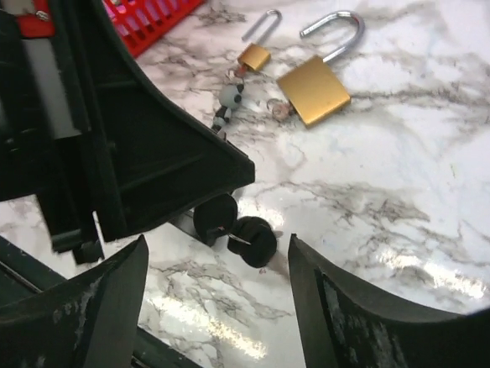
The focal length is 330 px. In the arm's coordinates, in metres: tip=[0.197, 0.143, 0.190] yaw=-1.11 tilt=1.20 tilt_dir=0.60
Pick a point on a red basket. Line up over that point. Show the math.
Red basket: pixel (155, 20)
Where the gripper would land: (289, 277)
Gap right in the picture ≈ -0.142 m
Gap up in the picture ≈ 0.321 m
Picture right, in the arm's axes = (cos(yaw), sin(yaw)) = (cos(-1.11), sin(-1.11)) = (0.445, -0.896)
Picture up, in the arm's axes = (-sin(yaw), cos(yaw)) = (0.896, 0.445)
Move = gap right · picture right + gap up · picture up = -0.142 · (0.445, -0.896) + 0.321 · (0.896, 0.445) = (0.224, 0.270) m
Target = tip + move = (0.197, 0.143) + (0.224, 0.270) = (0.421, 0.413) m
Distance to move = √(0.224² + 0.270²) = 0.351 m
Already lined up (within 0.02 m)? 0.351 ≥ 0.02, so no
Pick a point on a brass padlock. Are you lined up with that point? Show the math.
Brass padlock: pixel (313, 88)
Where the gripper would land: (289, 277)
Gap right in the picture ≈ 0.039 m
Gap up in the picture ≈ 0.185 m
Picture right, in the arm's axes = (cos(yaw), sin(yaw)) = (cos(-1.11), sin(-1.11)) = (0.445, -0.896)
Picture up, in the arm's axes = (-sin(yaw), cos(yaw)) = (0.896, 0.445)
Move = gap right · picture right + gap up · picture up = 0.039 · (0.445, -0.896) + 0.185 · (0.896, 0.445) = (0.183, 0.047) m
Target = tip + move = (0.197, 0.143) + (0.183, 0.047) = (0.380, 0.190) m
Distance to move = √(0.183² + 0.047²) = 0.189 m
Lined up (within 0.02 m)? 0.189 ≥ 0.02, so no
